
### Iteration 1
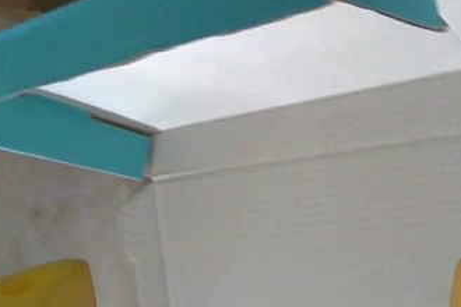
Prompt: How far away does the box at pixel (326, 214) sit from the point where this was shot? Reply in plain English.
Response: Maybe 26.7 cm.


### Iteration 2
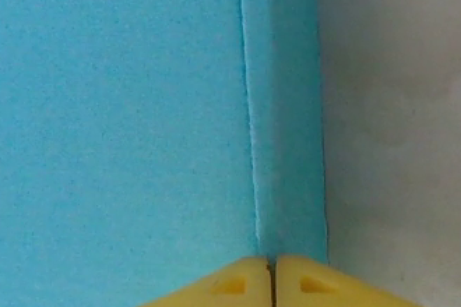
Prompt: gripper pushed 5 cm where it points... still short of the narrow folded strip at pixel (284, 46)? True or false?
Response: false

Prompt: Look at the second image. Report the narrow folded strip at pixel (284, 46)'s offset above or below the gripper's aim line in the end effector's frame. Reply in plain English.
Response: Jog 3.6 cm up.


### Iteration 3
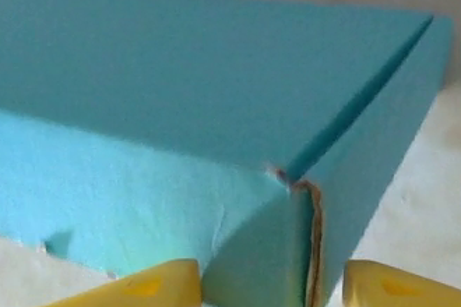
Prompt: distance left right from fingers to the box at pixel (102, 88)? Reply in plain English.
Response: Something like 3.6 cm to the left.

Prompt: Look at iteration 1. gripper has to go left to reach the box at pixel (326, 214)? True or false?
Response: false

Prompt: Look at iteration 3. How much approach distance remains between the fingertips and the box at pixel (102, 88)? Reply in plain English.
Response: 3.6 cm ahead.

